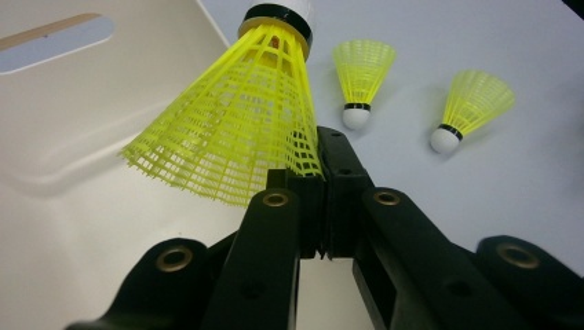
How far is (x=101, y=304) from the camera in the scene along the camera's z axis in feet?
0.778

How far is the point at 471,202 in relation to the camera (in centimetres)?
30.6

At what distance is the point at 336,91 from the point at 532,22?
30.4 centimetres

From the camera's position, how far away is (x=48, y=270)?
0.240m

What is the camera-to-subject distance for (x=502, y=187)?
12.44 inches

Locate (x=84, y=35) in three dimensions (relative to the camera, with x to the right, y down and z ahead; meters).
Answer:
(-0.221, -0.139, 0.315)

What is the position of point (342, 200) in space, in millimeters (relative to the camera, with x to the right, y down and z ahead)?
(14, 10, 86)

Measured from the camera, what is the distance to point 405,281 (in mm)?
57

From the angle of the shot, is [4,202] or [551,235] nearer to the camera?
[4,202]

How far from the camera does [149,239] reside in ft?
0.838

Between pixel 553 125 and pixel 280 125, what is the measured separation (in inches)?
15.71

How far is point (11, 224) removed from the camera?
9.70 inches

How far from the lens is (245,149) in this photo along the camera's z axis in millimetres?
102

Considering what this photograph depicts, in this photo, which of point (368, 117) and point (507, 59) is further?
point (507, 59)

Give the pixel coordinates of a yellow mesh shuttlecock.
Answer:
(234, 129)

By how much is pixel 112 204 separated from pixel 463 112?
34.3 centimetres

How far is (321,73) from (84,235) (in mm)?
277

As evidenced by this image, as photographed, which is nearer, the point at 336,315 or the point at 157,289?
the point at 157,289
